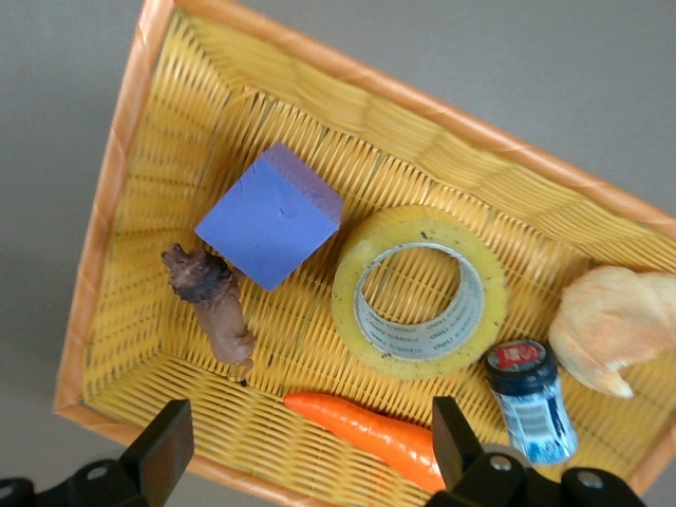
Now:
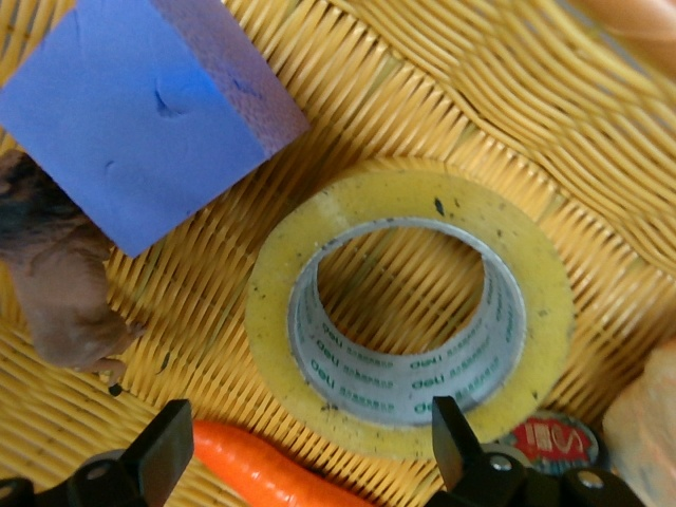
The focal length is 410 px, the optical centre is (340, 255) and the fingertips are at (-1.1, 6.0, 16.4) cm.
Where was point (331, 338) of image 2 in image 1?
[376, 320]
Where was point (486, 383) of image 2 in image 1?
[470, 324]
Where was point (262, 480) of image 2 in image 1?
[348, 420]
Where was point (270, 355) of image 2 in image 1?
[348, 331]
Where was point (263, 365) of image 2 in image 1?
[345, 338]
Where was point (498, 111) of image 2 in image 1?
[445, 176]
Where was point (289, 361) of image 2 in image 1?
[360, 333]
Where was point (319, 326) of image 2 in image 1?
[368, 314]
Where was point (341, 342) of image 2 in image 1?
[382, 322]
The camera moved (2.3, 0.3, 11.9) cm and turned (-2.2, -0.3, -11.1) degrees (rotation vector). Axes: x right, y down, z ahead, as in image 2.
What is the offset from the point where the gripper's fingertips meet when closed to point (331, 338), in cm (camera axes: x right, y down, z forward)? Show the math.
Same point in image 1: (376, 320)
Lens distortion: small
With the camera's turn undone = (376, 320) rotated by (2.2, 0.3, 11.1) degrees = (366, 310)
Disparity in x = 366 - 331 = 35 px
Pixels from centre = 366 - 340 = 26 px
Depth = (focal length * move right - pixels from centre * move ahead) / disparity = (410 * 2.3 - 26 * 11.9) / 35 = (943 - 309.4) / 35 = 633.6 / 35 = 18.1 cm
Right of the camera = (x - centre x) * depth / focal length = (331 - 340) * 18.1 / 410 = -0.4 cm
Down from the camera = (y - centre y) * depth / focal length = (338 - 255) * 18.1 / 410 = 3.7 cm
Offset = (right, down, depth) - fingertips = (-0.4, 3.7, 18.1) - (-1.1, 6.0, 16.4) = (0.7, -2.3, 1.7) cm
Between the fingers? no
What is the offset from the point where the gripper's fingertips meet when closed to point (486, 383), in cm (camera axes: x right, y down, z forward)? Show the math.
Same point in image 1: (470, 324)
Lens distortion: small
With the camera's turn undone = (470, 324) rotated by (2.2, 0.3, 11.1) degrees = (457, 332)
Disparity in y = 332 - 383 = -51 px
Pixels from centre = 332 - 255 = 77 px
Depth = (focal length * move down - pixels from centre * move ahead) / disparity = (410 * 0.3 - 77 * 11.9) / (-51) = (123 - 916.3) / (-51) = -793.3 / (-51) = 15.6 cm
Right of the camera = (x - centre x) * depth / focal length = (486 - 340) * 15.6 / 410 = 5.6 cm
Down from the camera = (y - centre y) * depth / focal length = (383 - 255) * 15.6 / 410 = 4.9 cm
Offset = (right, down, depth) - fingertips = (5.6, 4.9, 15.6) - (-1.1, 6.0, 16.4) = (6.7, -1.1, -0.8) cm
Between the fingers? no
